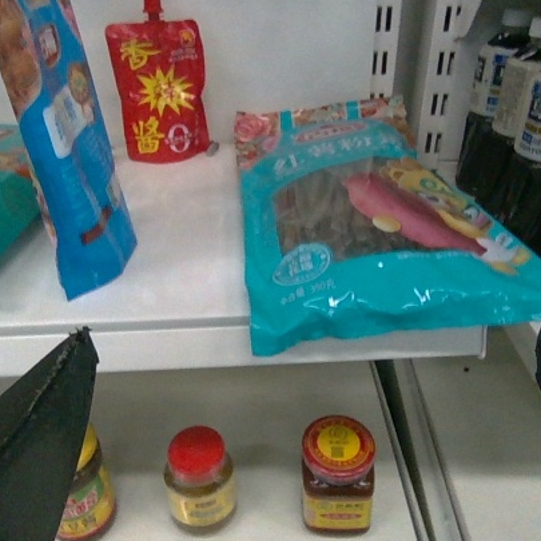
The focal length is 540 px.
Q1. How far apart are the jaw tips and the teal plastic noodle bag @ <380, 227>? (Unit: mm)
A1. 293

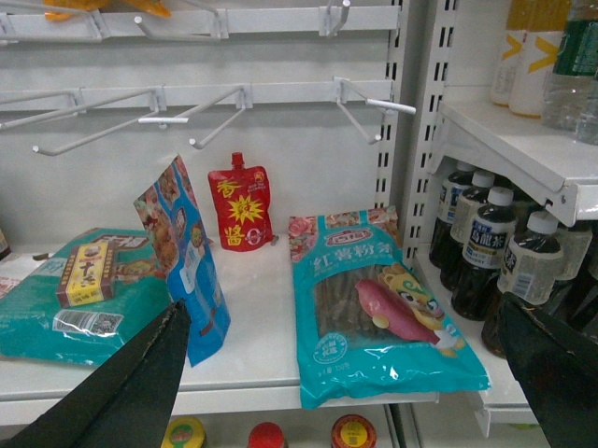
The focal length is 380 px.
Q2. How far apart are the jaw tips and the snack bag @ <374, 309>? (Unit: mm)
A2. 385

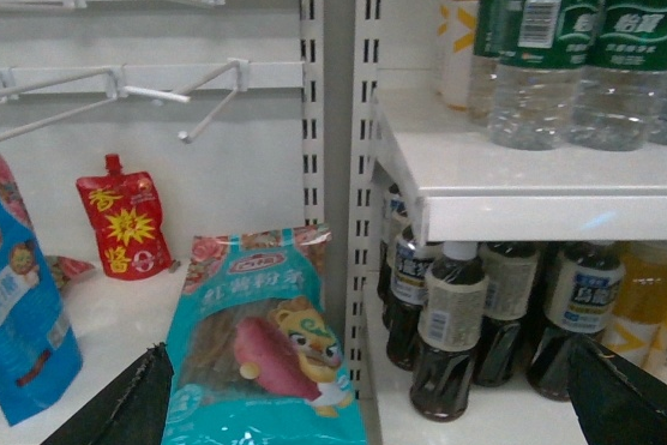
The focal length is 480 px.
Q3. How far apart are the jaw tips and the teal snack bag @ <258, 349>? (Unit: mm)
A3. 392

